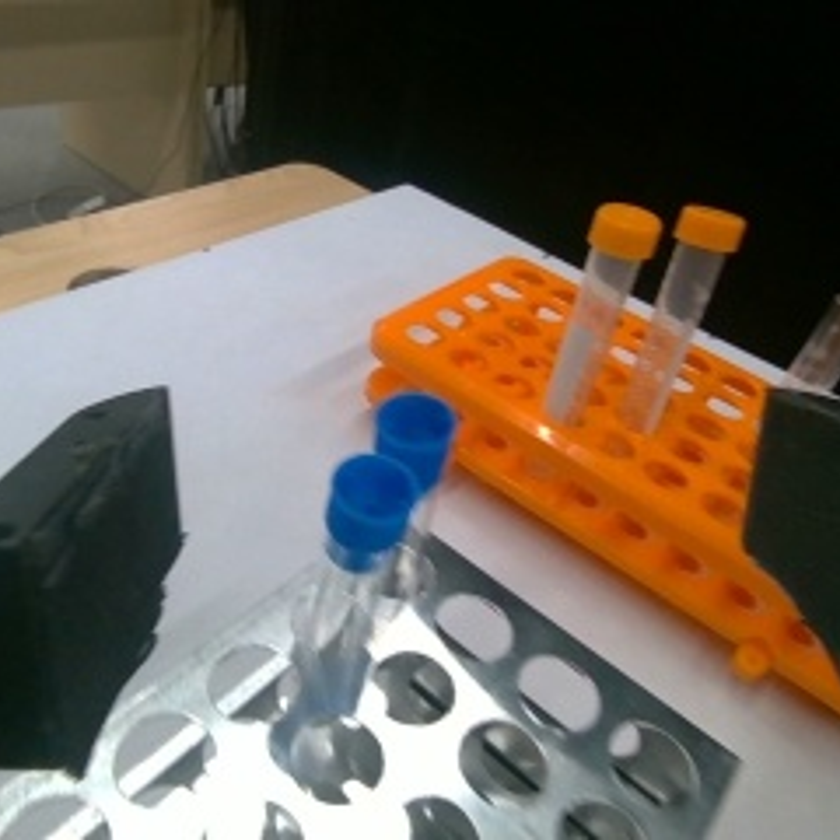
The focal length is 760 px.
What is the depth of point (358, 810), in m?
0.14
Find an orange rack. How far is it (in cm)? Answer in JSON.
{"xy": [638, 495], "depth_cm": 26.9}
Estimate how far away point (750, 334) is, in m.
1.05
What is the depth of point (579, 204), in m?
1.16
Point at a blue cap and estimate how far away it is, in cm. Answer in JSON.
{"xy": [414, 421], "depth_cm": 15.2}
